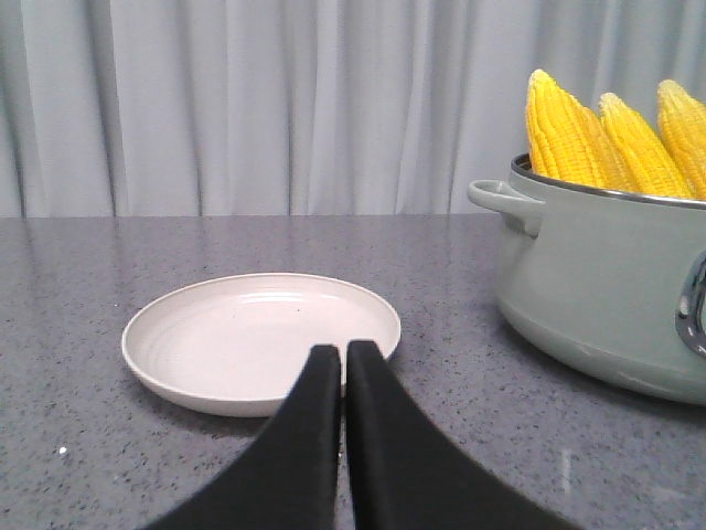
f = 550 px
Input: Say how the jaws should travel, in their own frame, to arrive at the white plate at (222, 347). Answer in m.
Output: Move 0.082 m left, 0.146 m down and 0.244 m forward.
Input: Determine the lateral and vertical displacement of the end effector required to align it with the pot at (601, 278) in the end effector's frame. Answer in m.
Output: To line the gripper up with the pot at (601, 278) in its own frame, it should move 0.160 m right and 0.071 m down.
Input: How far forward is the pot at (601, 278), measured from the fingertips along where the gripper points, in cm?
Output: Something like 19.9 cm.
